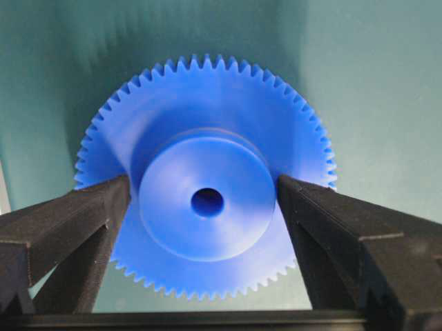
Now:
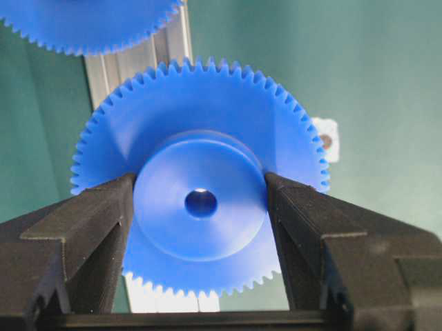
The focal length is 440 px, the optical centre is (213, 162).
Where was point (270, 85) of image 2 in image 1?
moved
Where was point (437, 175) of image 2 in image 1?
hidden
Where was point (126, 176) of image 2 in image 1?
moved
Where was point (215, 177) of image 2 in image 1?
moved
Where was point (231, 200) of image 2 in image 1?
moved
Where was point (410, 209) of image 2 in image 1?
hidden
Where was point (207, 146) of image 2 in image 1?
moved
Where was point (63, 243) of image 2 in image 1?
on the gripper
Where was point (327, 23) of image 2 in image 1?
out of view
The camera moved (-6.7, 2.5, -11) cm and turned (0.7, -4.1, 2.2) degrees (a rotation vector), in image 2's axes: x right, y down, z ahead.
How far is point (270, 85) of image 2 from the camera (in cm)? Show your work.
Match in image 1: it moved, so can't triangulate
Depth ≈ 16.1 cm
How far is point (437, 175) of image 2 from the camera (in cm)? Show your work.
Match in image 1: hidden, so can't triangulate
Depth ≈ 31.3 cm
